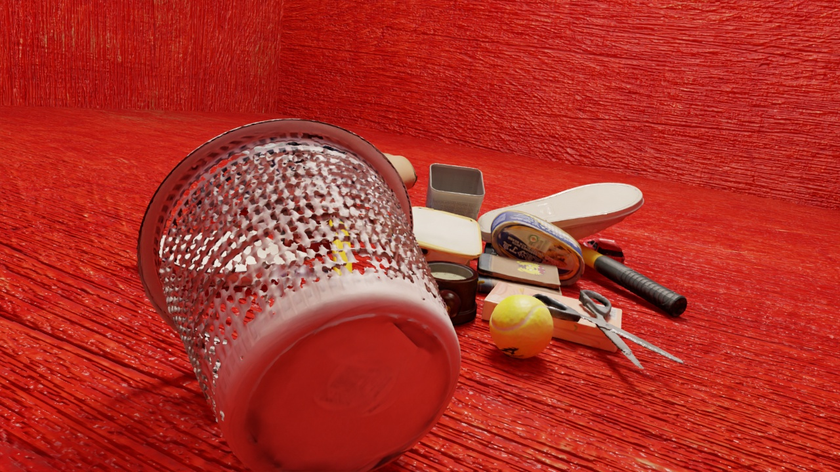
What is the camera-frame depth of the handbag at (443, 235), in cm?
86.7
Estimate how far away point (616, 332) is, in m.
0.65
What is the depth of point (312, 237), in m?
0.84
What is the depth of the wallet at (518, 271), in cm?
83.3
